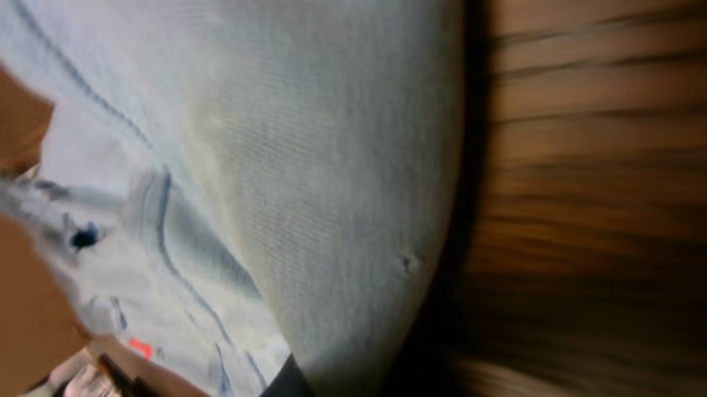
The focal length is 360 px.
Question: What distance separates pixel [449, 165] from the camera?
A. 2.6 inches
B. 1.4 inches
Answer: A. 2.6 inches

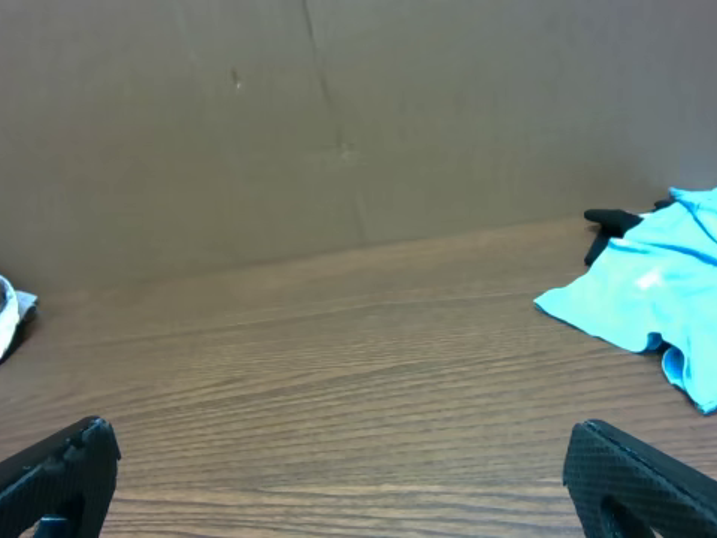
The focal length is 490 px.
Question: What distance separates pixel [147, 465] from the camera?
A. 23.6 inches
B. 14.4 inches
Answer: B. 14.4 inches

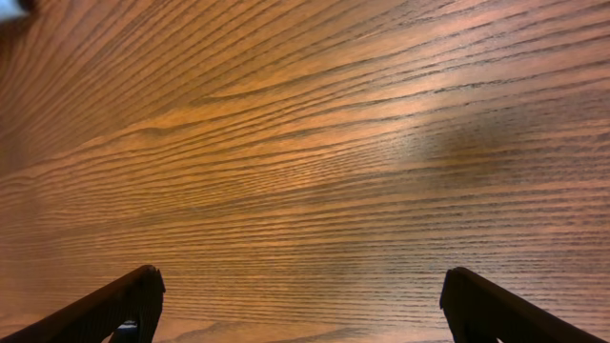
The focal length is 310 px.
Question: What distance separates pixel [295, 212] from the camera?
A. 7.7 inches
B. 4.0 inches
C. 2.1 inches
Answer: A. 7.7 inches

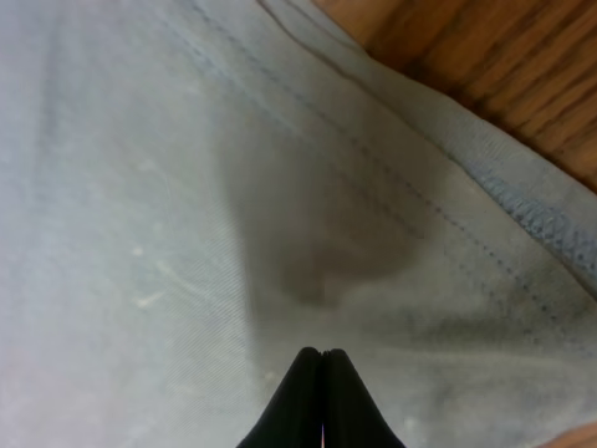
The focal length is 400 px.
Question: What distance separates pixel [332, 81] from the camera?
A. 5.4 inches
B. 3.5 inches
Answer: B. 3.5 inches

